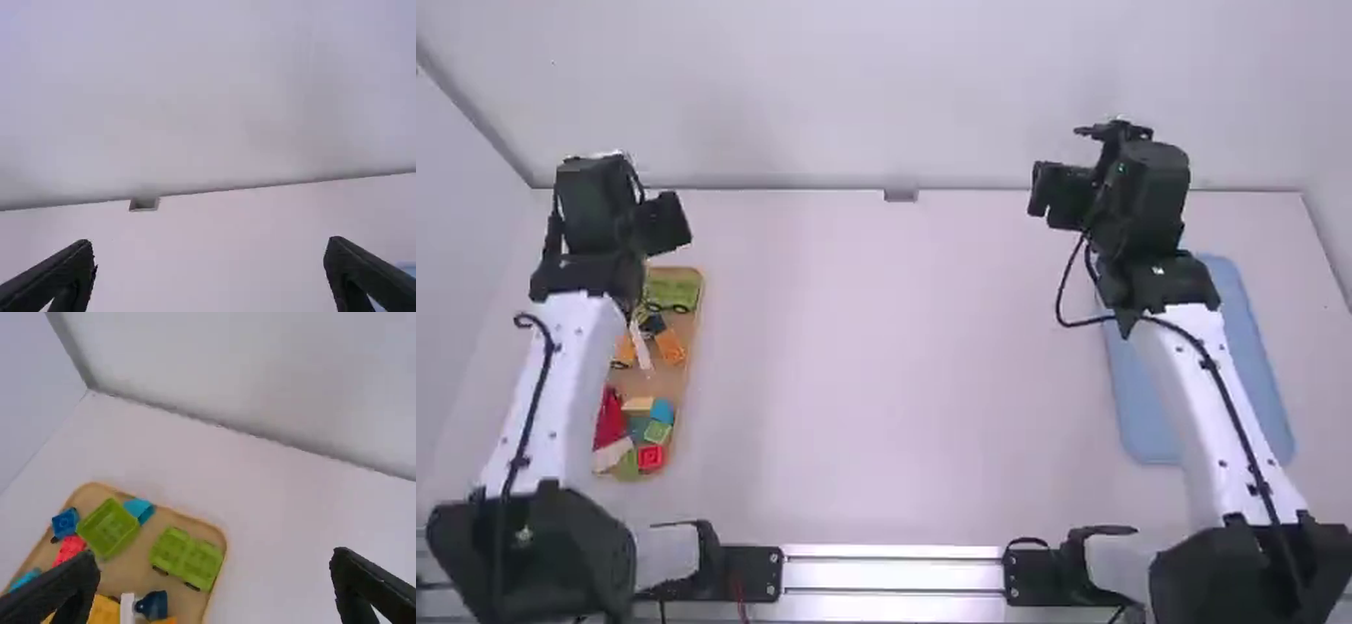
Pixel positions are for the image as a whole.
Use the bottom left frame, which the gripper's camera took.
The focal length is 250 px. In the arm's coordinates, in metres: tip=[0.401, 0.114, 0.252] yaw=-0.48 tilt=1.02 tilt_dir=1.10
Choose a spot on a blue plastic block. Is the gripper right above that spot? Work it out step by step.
Blue plastic block: at (65, 522)
Spot straight below the gripper: (218, 611)
Error right in the picture ≈ -0.226 m
Error up in the picture ≈ 0.113 m
Picture right, in the arm's axes = (cos(yaw), sin(yaw)) = (cos(-0.48), sin(-0.48)) = (0.887, -0.462)
Picture up, in the arm's axes = (-sin(yaw), cos(yaw)) = (0.462, 0.887)
Move = error right * picture right + error up * picture up = -0.226 * (0.887, -0.462) + 0.113 * (0.462, 0.887) = (-0.148, 0.205) m
Goal = tip + move = (0.401, 0.114) + (-0.148, 0.205) = (0.253, 0.319) m
Length of the move = sqrt((-0.148)^2 + 0.205^2) = 0.253 m
Lined up (within 0.02 m)? 0.253 >= 0.02, so no
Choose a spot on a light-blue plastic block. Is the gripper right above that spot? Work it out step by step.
Light-blue plastic block: at (140, 509)
Spot straight below the gripper: (218, 611)
Error right in the picture ≈ -0.114 m
Error up in the picture ≈ 0.131 m
Picture right, in the arm's axes = (cos(yaw), sin(yaw)) = (cos(-0.48), sin(-0.48)) = (0.887, -0.462)
Picture up, in the arm's axes = (-sin(yaw), cos(yaw)) = (0.462, 0.887)
Move = error right * picture right + error up * picture up = -0.114 * (0.887, -0.462) + 0.131 * (0.462, 0.887) = (-0.041, 0.169) m
Goal = tip + move = (0.401, 0.114) + (-0.041, 0.169) = (0.360, 0.283) m
Length of the move = sqrt((-0.041)^2 + 0.169^2) = 0.174 m
Lined up (within 0.02 m)? 0.174 >= 0.02, so no
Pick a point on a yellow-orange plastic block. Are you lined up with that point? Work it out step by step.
Yellow-orange plastic block: at (104, 610)
Spot straight below the gripper: (218, 611)
Error right in the picture ≈ -0.142 m
Error up in the picture ≈ -0.001 m
Picture right, in the arm's axes = (cos(yaw), sin(yaw)) = (cos(-0.48), sin(-0.48)) = (0.887, -0.462)
Picture up, in the arm's axes = (-sin(yaw), cos(yaw)) = (0.462, 0.887)
Move = error right * picture right + error up * picture up = -0.142 * (0.887, -0.462) + (-0.001) * (0.462, 0.887) = (-0.126, 0.065) m
Goal = tip + move = (0.401, 0.114) + (-0.126, 0.065) = (0.275, 0.179) m
Length of the move = sqrt((-0.126)^2 + 0.065^2) = 0.142 m
Lined up (within 0.02 m)? 0.142 >= 0.02, so no
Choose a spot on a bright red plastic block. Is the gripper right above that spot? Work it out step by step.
Bright red plastic block: at (69, 549)
Spot straight below the gripper: (218, 611)
Error right in the picture ≈ -0.216 m
Error up in the picture ≈ 0.078 m
Picture right, in the arm's axes = (cos(yaw), sin(yaw)) = (cos(-0.48), sin(-0.48)) = (0.887, -0.462)
Picture up, in the arm's axes = (-sin(yaw), cos(yaw)) = (0.462, 0.887)
Move = error right * picture right + error up * picture up = -0.216 * (0.887, -0.462) + 0.078 * (0.462, 0.887) = (-0.156, 0.169) m
Goal = tip + move = (0.401, 0.114) + (-0.156, 0.169) = (0.245, 0.283) m
Length of the move = sqrt((-0.156)^2 + 0.169^2) = 0.230 m
Lined up (within 0.02 m)? 0.230 >= 0.02, so no
